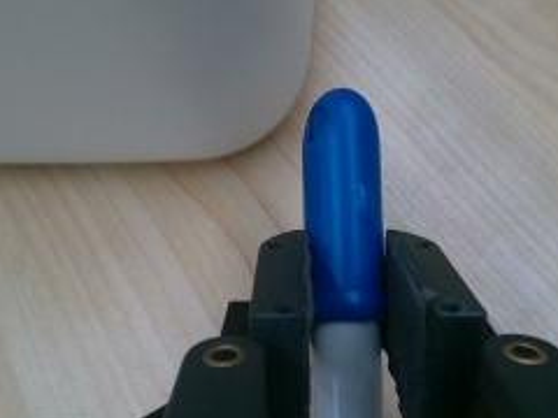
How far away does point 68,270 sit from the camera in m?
0.15

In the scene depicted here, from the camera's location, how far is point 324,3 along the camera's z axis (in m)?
0.18

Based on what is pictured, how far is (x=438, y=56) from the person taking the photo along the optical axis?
6.60 inches

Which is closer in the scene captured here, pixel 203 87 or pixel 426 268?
pixel 426 268

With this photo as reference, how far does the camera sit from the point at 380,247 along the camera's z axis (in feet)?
0.32

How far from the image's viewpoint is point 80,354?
0.457 ft

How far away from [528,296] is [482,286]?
0.01m

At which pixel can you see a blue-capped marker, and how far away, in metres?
(342, 205), 0.096 metres

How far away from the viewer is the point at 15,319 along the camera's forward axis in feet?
0.48

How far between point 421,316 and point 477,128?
99 millimetres

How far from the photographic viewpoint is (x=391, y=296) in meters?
0.09

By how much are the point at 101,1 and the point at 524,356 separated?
0.09m

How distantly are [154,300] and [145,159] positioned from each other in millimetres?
40

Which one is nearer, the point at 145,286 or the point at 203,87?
the point at 203,87

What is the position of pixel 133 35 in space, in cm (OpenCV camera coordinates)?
(-2.8, -3.3, 10.0)

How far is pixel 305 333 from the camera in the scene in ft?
0.24

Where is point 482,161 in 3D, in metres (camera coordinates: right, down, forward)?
(0.061, -0.014, 0.150)
